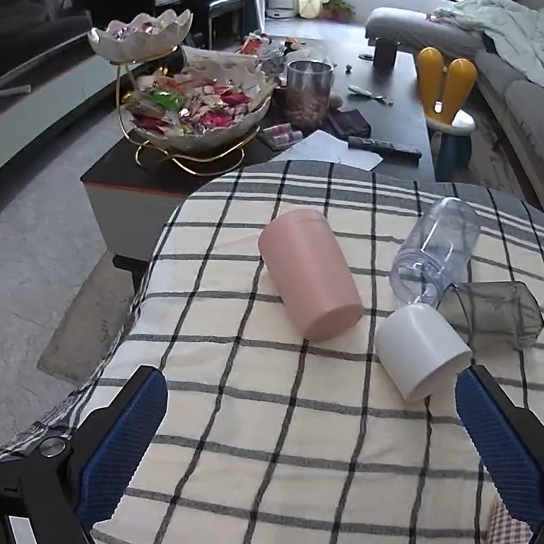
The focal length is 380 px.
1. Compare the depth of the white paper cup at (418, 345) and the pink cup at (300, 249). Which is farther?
pink cup
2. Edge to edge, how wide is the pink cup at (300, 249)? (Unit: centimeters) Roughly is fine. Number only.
7
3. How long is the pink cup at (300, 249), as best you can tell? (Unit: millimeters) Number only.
120
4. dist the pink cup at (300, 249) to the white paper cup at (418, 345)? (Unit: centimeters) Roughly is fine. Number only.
13
